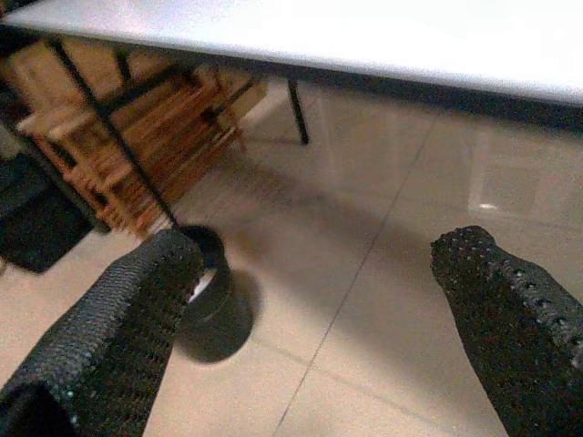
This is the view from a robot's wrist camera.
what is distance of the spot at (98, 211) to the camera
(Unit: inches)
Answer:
Its depth is about 48.9 inches.
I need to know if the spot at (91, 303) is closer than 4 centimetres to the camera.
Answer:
No.
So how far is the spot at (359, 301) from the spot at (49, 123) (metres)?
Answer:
Around 0.945 metres.
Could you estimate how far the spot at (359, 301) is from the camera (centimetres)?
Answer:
Depth: 88.2 centimetres.
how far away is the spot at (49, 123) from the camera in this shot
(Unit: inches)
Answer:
About 39.2 inches.
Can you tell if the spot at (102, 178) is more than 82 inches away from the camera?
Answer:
No.
